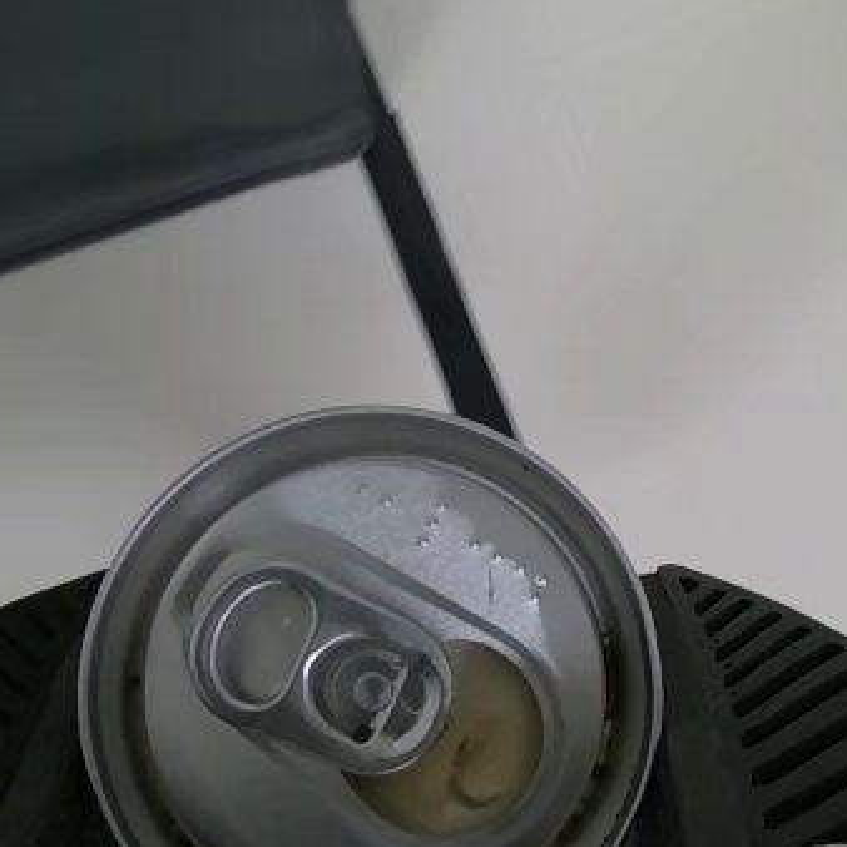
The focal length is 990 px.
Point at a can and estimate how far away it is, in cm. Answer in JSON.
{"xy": [369, 682], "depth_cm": 9.1}
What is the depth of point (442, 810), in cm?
9.3
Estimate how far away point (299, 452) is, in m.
0.10
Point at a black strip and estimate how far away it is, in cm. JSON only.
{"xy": [429, 281], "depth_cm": 36.6}
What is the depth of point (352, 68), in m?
0.34
